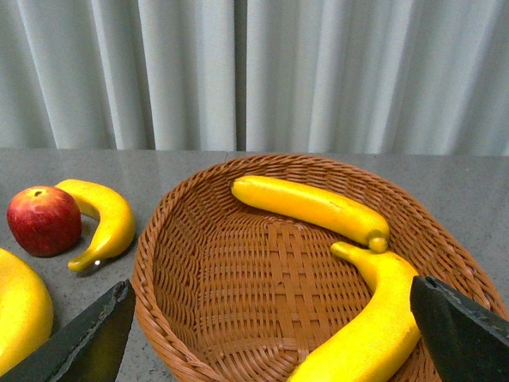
Q1. Need the left-right offset of the back banana at <307, 206> wrt the fingertips. I need it in metres.
A1. 0.070 metres to the right

Q2. How far ahead along the tool axis is the back banana at <307, 206> from the TCP, in metres?
A2. 0.248 metres

